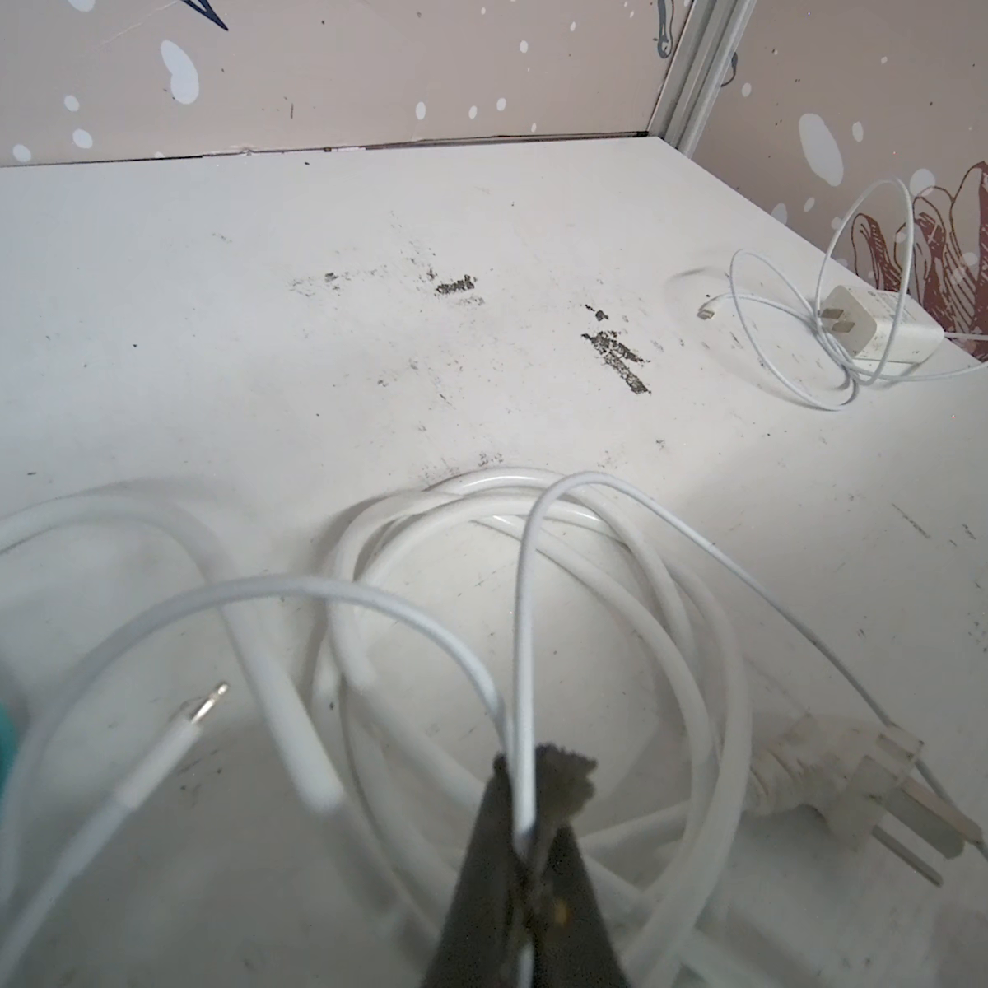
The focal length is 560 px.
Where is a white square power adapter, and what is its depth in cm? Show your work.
Position in the image: (858, 310)
Edges: (821, 314), (942, 340)
Size in the image = √((942 - 821)² + (340 - 314)²) = 124 px
Real size ≈ 7.6 cm
Distance from the camera = focal length · real size / size in the image = 560 · 7.6 / 124 = 34.3 cm
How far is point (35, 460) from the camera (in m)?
0.175
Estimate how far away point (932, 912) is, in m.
0.159
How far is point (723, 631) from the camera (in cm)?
19.5
